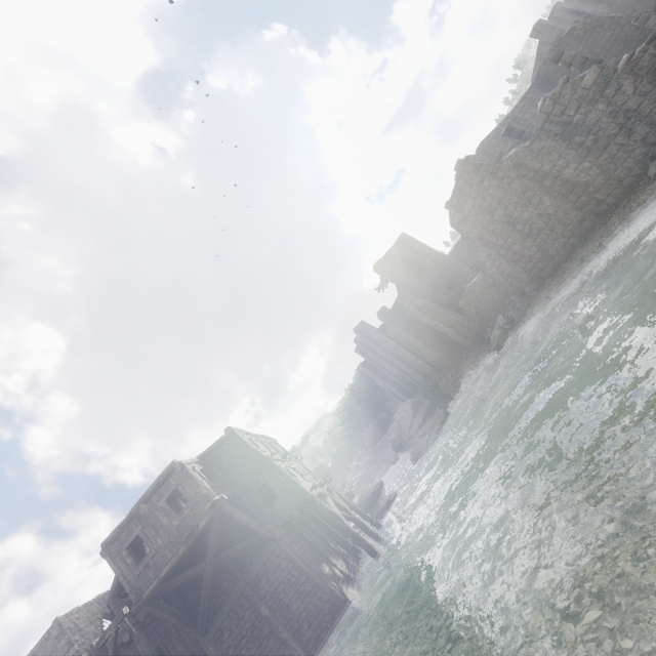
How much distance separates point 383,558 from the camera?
14.9m

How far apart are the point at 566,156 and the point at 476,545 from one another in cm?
1529

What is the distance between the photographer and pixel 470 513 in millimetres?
10492

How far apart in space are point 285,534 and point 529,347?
49.7 feet

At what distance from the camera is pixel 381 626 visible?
10.6 metres

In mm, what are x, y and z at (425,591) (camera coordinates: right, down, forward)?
(2840, 7657, 9516)

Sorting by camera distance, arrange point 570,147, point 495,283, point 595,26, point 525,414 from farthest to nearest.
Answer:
point 595,26 → point 495,283 → point 570,147 → point 525,414

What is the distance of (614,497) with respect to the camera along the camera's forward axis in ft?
17.9

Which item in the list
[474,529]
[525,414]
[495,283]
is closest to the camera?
[474,529]

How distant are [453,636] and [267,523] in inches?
432

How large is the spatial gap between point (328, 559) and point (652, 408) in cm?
1648

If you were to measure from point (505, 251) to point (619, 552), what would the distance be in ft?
58.6

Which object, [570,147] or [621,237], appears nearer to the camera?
[621,237]

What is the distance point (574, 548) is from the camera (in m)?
5.50

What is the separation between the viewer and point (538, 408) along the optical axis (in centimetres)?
1108

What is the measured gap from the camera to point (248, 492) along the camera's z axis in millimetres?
16719

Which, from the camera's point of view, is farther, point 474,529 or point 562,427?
point 474,529

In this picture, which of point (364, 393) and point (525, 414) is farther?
point (364, 393)

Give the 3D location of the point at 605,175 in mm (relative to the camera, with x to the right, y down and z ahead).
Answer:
(11392, -6254, 13477)

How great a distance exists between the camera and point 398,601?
10.9 m

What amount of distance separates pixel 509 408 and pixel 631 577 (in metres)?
10.4

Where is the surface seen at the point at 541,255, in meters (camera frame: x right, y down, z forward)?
(11.80, -3.99, 18.11)

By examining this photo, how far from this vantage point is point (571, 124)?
42.6 ft
